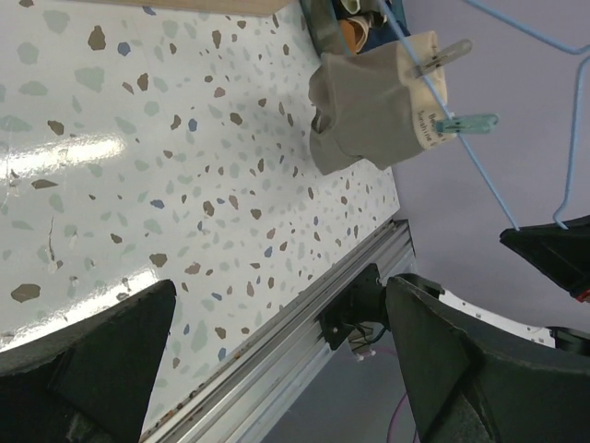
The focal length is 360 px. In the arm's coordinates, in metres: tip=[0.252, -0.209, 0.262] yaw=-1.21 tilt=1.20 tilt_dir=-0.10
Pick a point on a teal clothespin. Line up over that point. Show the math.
Teal clothespin: at (477, 124)
Going straight down, the gripper lands at: (71, 278)
Error right in the image ≈ 0.239 m
Error up in the image ≈ 0.144 m
Image right, in the arm's axes = (cos(yaw), sin(yaw)) = (cos(-1.21), sin(-1.21)) = (0.353, -0.936)
Image up, in the arm's axes = (-sin(yaw), cos(yaw)) = (0.936, 0.353)
Move = error right · image right + error up · image up = 0.239 · (0.353, -0.936) + 0.144 · (0.936, 0.353) = (0.219, -0.173) m
Goal = tip + move = (0.252, -0.209) + (0.219, -0.173) = (0.471, -0.382) m
Length of the move = √(0.219² + (-0.173)²) = 0.279 m
Lined up already (within 0.02 m)? 0.279 ≥ 0.02, so no
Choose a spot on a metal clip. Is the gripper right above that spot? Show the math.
Metal clip: at (452, 53)
Going straight down, the gripper lands at: (71, 278)
Error right in the image ≈ 0.203 m
Error up in the image ≈ 0.201 m
Image right, in the arm's axes = (cos(yaw), sin(yaw)) = (cos(-1.21), sin(-1.21)) = (0.353, -0.936)
Image up, in the arm's axes = (-sin(yaw), cos(yaw)) = (0.936, 0.353)
Move = error right · image right + error up · image up = 0.203 · (0.353, -0.936) + 0.201 · (0.936, 0.353) = (0.260, -0.119) m
Goal = tip + move = (0.252, -0.209) + (0.260, -0.119) = (0.512, -0.328) m
Length of the move = √(0.260² + (-0.119)²) = 0.286 m
Lined up (within 0.02 m)? 0.286 ≥ 0.02, so no
